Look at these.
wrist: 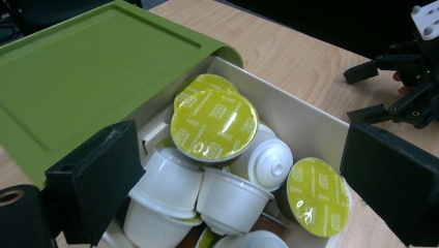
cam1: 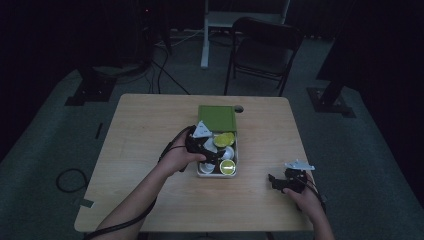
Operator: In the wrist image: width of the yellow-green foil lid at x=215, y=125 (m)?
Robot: approximately 0.051 metres
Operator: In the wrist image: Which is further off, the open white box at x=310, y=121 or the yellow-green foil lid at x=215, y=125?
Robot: the open white box
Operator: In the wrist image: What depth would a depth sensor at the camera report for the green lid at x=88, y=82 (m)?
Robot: approximately 0.141 metres
